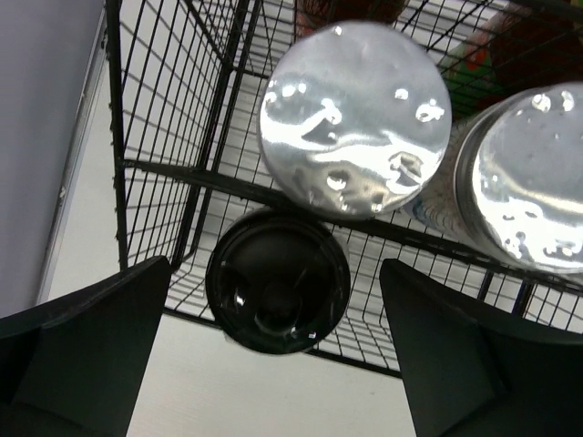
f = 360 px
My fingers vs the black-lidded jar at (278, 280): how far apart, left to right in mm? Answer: Right: 2 mm
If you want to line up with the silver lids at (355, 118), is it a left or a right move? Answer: Right
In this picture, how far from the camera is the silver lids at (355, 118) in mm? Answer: About 102 mm
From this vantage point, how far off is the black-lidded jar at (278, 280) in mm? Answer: About 144 mm
